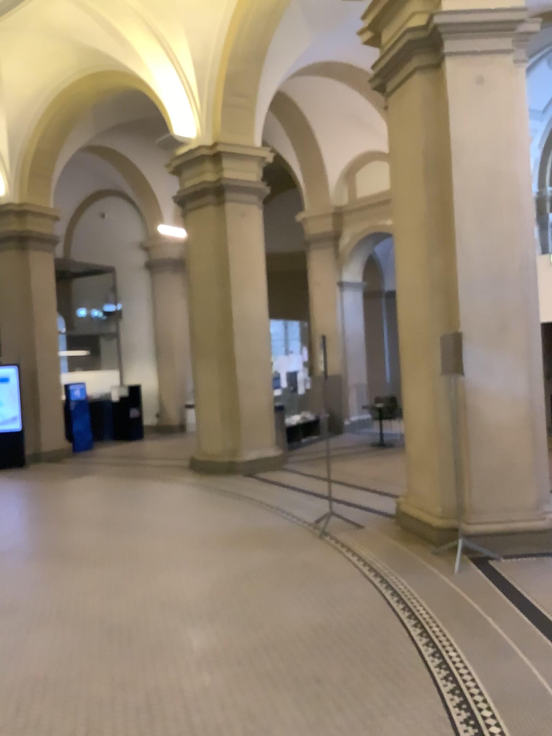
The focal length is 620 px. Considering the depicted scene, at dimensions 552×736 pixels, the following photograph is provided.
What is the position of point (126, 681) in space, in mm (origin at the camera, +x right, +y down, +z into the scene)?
(-752, 1631, 3137)

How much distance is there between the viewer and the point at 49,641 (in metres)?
3.63

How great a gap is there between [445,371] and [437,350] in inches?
7.3

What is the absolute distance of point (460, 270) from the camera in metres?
4.94

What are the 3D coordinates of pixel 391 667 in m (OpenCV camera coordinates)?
(0.59, 1.56, 3.13)

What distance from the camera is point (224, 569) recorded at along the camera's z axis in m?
4.65

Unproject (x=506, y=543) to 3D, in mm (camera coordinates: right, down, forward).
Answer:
(1816, 1440, 4855)

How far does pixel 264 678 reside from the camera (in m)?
3.09

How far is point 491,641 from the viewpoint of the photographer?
3.35m

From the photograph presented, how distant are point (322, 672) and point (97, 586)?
201 cm

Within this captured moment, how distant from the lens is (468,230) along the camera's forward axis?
4988 millimetres

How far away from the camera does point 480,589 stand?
13.3ft

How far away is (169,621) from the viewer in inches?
150

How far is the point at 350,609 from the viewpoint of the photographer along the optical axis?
384 cm
